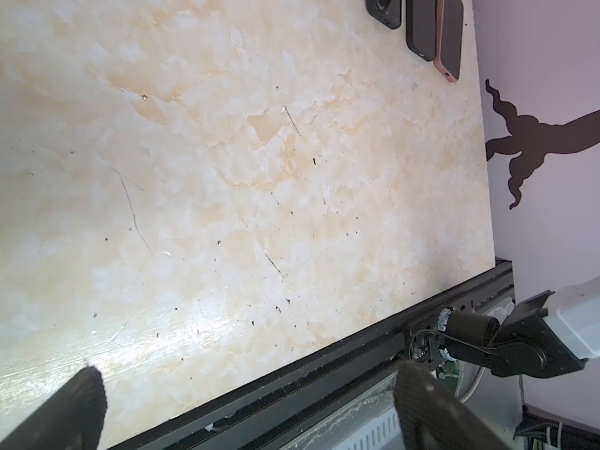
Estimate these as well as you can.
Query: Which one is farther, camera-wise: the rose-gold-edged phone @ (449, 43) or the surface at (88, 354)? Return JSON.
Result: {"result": "rose-gold-edged phone @ (449, 43)"}
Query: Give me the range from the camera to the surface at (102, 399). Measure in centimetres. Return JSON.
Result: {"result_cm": 9.3}
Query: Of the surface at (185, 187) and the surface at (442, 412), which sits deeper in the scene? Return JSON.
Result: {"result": "surface at (185, 187)"}
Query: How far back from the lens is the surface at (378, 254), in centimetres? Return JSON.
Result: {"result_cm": 44.7}
